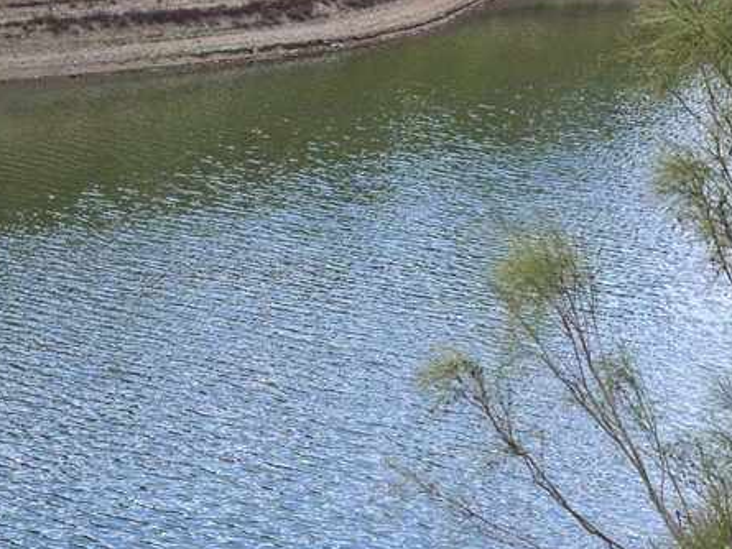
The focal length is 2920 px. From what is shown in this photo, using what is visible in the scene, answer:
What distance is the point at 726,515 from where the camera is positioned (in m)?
26.3

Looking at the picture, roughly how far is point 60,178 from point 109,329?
73.8 feet

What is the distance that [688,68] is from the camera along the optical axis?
3328 centimetres

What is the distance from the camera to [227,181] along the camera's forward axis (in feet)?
244

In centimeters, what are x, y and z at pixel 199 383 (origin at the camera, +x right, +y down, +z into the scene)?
(-277, 182, 4860)

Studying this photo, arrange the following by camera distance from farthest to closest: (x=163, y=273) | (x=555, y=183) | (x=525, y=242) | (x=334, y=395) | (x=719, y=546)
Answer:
(x=555, y=183), (x=163, y=273), (x=334, y=395), (x=525, y=242), (x=719, y=546)

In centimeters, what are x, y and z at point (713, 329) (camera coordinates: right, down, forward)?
(614, 97, 5148)

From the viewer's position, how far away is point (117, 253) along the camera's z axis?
207ft

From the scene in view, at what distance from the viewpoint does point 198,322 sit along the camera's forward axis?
5440cm

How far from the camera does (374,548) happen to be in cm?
3790

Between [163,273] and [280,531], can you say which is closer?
[280,531]

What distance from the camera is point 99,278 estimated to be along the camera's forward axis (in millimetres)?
59860

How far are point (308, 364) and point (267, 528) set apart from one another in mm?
10874

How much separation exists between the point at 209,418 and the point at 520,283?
15539 mm

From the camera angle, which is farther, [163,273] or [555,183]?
[555,183]

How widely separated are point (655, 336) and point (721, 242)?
17650mm

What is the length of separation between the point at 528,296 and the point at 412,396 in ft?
50.0

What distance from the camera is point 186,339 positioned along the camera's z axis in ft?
173

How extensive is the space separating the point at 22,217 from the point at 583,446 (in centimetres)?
2903

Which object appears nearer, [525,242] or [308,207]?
[525,242]

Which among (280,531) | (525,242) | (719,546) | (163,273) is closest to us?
(719,546)

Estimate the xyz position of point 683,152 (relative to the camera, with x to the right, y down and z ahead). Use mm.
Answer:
(3774, -1457, 34646)

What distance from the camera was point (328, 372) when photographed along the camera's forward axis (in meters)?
49.0
